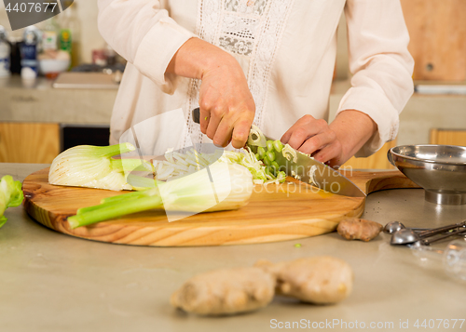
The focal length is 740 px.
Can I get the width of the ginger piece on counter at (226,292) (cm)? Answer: ~4.4 cm
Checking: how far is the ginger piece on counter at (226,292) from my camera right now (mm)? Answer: ~734 mm
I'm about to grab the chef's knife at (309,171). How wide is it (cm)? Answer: ~3.8 cm
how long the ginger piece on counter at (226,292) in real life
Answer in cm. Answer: ~10.5 cm
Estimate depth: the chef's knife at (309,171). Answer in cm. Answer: ~116.6 cm
